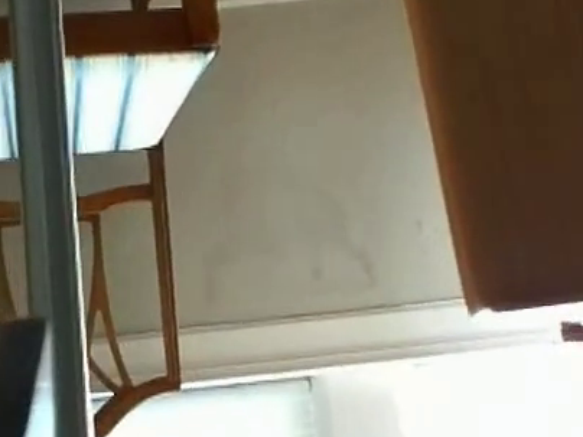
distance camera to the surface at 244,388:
1.74 m
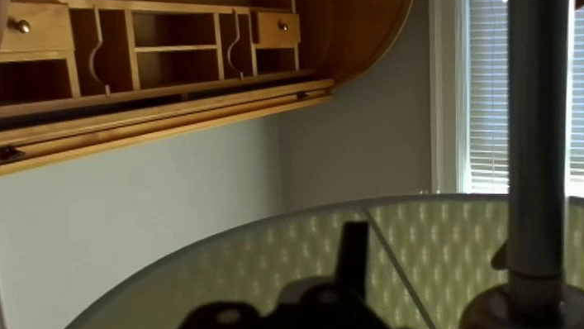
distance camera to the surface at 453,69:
1.58 m
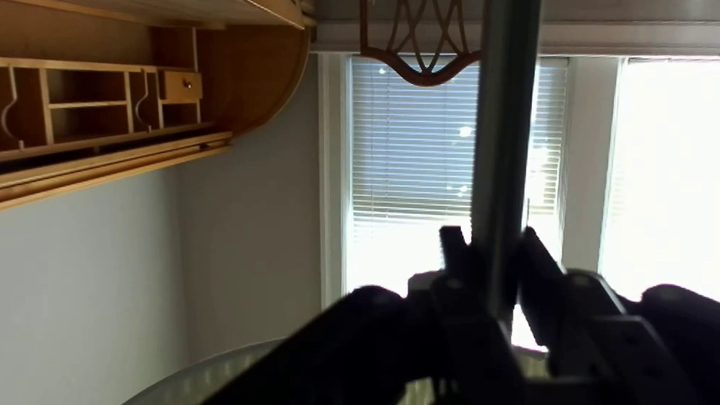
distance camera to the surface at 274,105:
1.69 m
